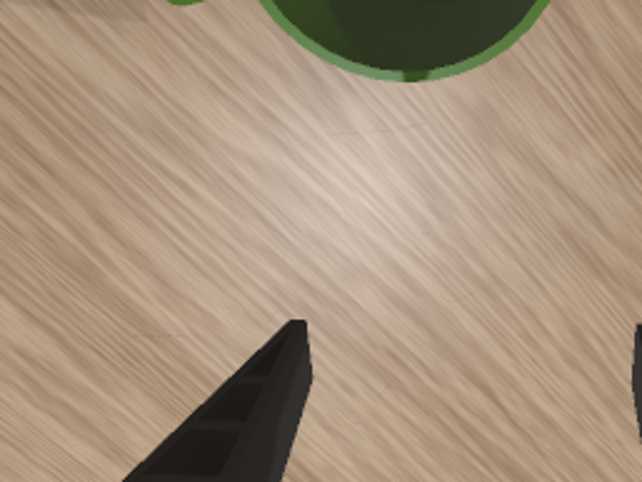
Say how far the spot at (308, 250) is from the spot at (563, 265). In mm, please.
106 mm
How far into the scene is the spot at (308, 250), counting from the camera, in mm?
354 mm
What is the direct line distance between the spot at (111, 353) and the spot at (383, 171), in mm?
152 mm
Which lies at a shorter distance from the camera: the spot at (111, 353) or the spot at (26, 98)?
the spot at (26, 98)
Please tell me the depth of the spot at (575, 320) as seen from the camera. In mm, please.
346 mm
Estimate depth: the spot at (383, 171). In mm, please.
330 mm
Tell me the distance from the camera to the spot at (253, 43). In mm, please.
316 mm
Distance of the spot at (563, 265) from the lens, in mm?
335 mm
